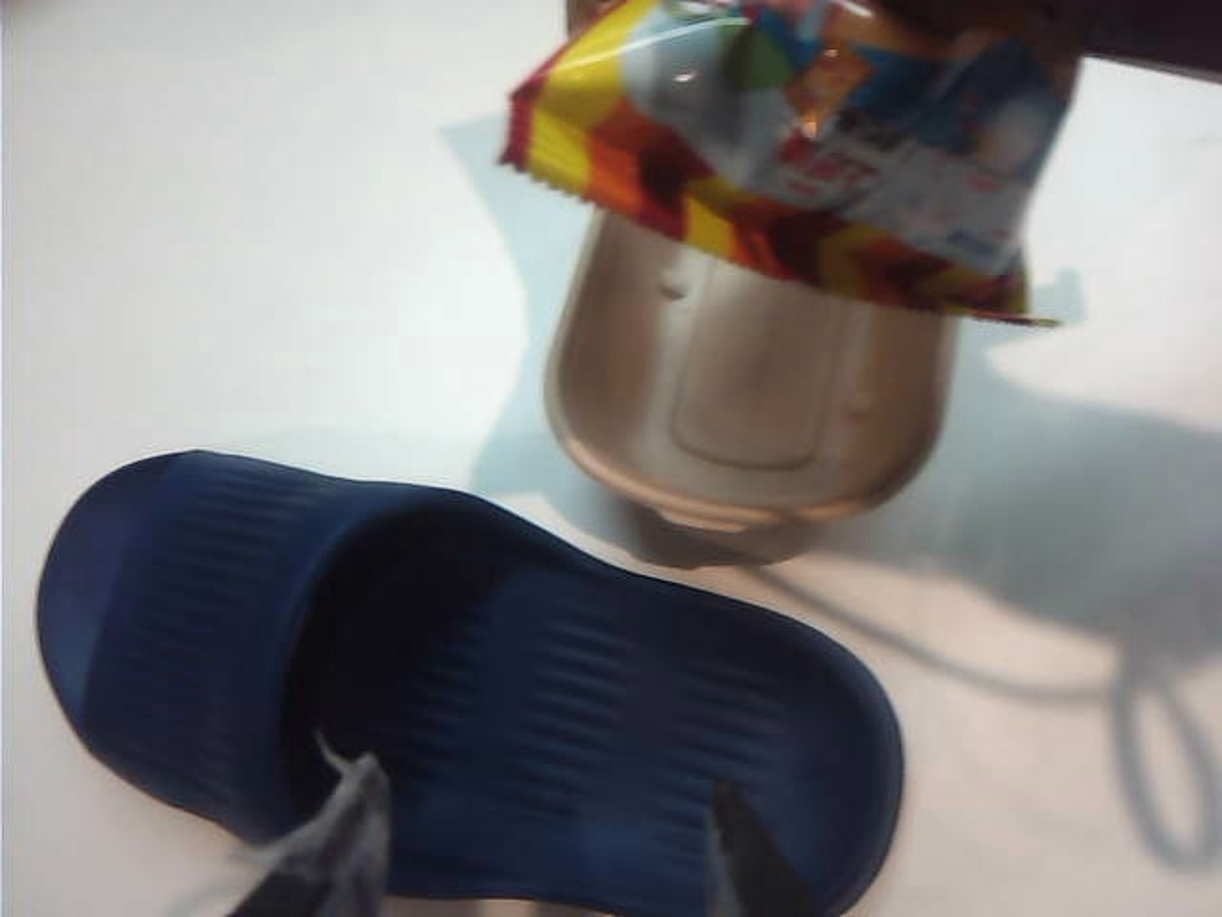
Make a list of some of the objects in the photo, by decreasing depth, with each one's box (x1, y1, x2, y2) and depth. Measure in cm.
- beige plastic container: [546, 214, 957, 531]; 29.7 cm
- dark blue slide sandal: [38, 453, 903, 917]; 25.1 cm

